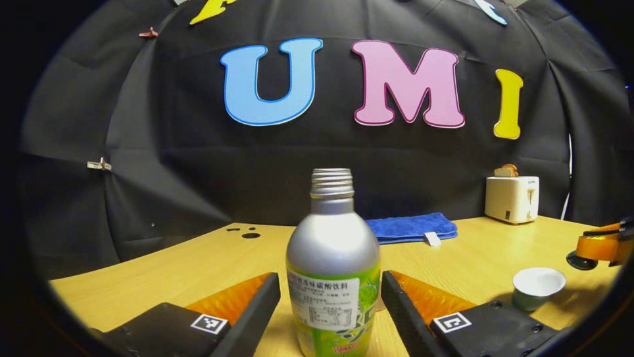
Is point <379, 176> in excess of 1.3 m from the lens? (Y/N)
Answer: N.
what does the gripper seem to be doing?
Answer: it seems to be gripping, or about to grip, a silver and green bottle.
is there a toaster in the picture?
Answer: yes, there's a white toaster toward the back on the right.
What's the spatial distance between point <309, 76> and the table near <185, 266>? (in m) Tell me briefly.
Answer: Point <309, 76> and the table near <185, 266> sit about 0.585 m from each other.
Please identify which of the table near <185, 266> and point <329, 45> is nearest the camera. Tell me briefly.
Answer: Between the table near <185, 266> and point <329, 45>, the lens is nearest to the table near <185, 266>.
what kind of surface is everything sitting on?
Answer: it's all on a light wood-coloured table.
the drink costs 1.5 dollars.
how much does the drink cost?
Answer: the drink costs 1.5 dollars.
